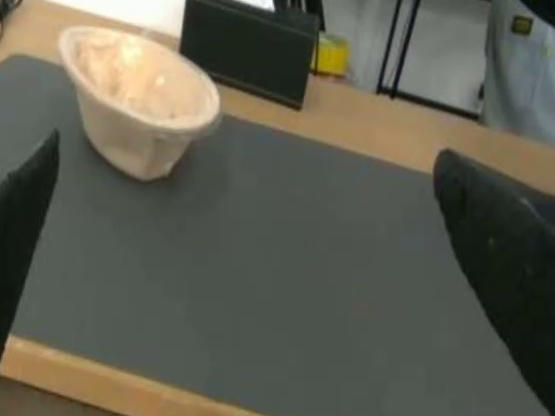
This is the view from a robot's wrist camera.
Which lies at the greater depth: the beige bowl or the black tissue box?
black tissue box
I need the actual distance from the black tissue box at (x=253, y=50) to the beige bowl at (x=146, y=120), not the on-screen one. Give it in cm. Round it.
35
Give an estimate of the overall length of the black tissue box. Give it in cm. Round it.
19
